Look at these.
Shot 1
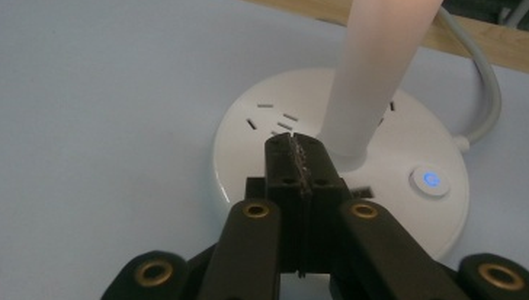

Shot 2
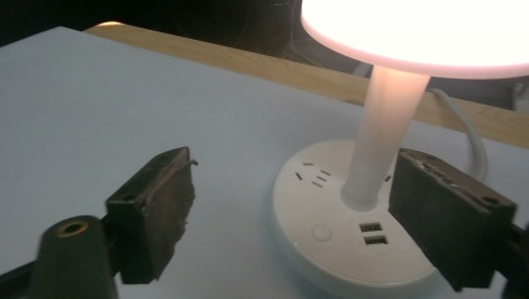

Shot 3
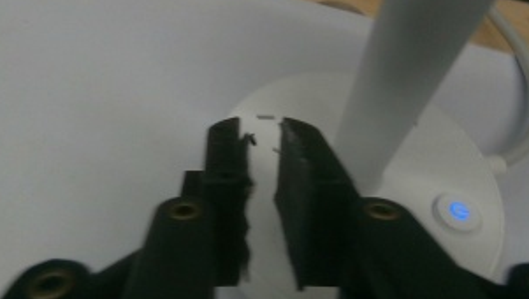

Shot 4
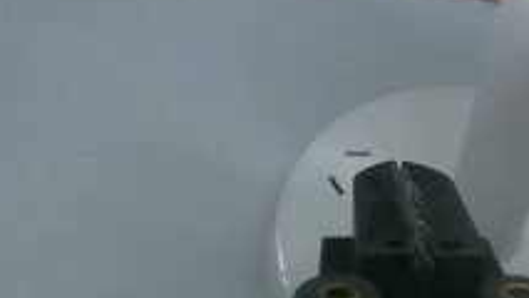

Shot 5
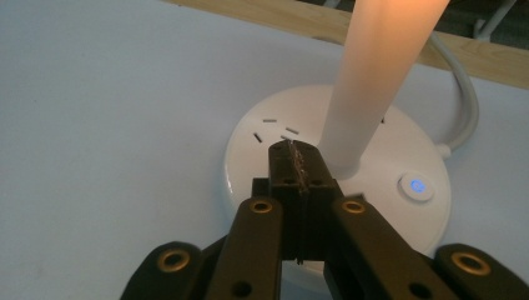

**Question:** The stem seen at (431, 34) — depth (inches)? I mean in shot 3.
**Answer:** 3.6

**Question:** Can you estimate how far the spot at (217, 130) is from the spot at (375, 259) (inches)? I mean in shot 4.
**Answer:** 5.8

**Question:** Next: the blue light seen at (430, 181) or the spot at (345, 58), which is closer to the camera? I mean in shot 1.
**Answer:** spot at (345, 58)

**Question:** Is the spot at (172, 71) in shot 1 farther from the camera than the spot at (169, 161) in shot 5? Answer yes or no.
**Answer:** Yes

